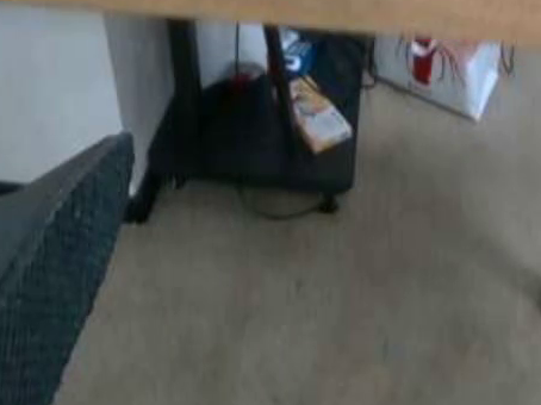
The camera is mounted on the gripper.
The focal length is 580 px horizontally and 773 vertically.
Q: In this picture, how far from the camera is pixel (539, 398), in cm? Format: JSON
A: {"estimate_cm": 90.3}
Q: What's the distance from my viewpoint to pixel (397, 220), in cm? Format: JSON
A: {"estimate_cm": 116.4}
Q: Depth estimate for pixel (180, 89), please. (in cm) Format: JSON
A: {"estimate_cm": 116.7}
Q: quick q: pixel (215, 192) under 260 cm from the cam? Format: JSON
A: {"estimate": true}
